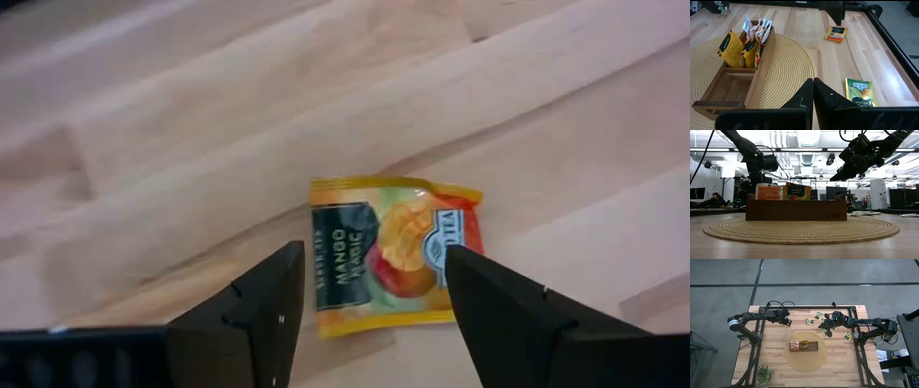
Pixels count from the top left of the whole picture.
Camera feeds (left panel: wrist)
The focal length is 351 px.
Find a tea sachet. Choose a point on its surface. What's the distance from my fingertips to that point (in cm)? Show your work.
Where the fingertips would meet: pixel (380, 258), depth ≈ 11.0 cm
Tea sachet: pixel (393, 256), depth ≈ 14.7 cm
Forward = object depth − fingertip depth = 14.7 − 11.0 = 3.7 cm
Right of the fingertips ≈ 0.9 cm
Down from the fingertips ≈ 0.6 cm
Total distance = √(forward² + right² + down²) = √(3.7² + 0.9² + 0.6²) = 3.9 cm
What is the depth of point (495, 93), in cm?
15.8
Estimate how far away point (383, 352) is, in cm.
15.2
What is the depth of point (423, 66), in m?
0.159
